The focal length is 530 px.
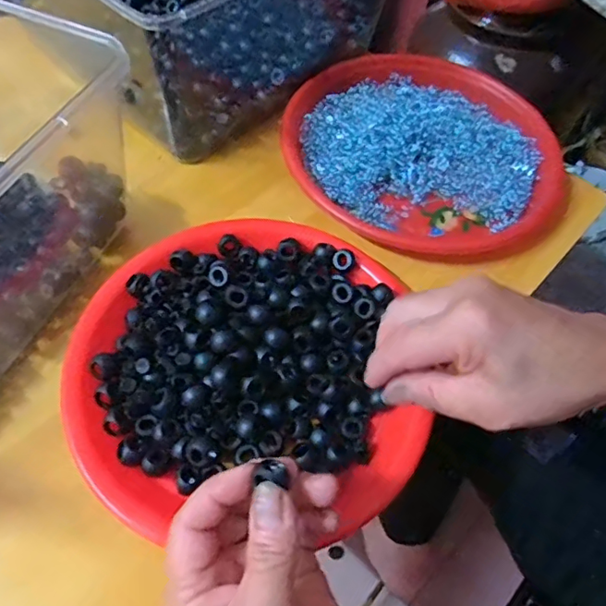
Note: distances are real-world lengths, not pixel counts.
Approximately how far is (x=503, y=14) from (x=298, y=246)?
0.829 meters

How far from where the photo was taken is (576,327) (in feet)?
0.818

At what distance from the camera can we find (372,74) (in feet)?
1.740

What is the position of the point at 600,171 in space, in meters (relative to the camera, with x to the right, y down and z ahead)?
(0.616, -0.272, 1.094)

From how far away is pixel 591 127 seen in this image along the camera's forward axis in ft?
3.604

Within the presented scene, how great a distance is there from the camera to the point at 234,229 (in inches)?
15.76

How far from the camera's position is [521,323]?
0.238m

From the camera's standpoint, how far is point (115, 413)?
12.77 inches

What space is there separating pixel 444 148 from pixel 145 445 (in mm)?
354

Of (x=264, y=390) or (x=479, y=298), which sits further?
(x=264, y=390)

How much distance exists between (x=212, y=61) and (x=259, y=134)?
0.074 m

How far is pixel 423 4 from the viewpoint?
108.6 centimetres

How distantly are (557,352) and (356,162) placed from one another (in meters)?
0.272

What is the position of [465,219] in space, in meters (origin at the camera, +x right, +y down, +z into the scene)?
(0.137, -0.070, 0.446)

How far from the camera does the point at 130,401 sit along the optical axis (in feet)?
1.073

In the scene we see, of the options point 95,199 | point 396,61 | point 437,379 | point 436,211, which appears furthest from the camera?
point 396,61

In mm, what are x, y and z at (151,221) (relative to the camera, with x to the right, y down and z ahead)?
(-124, -67, 433)

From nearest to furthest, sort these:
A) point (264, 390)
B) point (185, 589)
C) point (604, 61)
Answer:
point (185, 589), point (264, 390), point (604, 61)

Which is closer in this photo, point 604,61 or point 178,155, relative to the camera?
point 178,155

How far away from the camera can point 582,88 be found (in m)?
1.044

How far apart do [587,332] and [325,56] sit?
37.2 centimetres

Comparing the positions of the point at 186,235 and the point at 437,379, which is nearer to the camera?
the point at 437,379

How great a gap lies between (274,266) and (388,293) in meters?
0.083
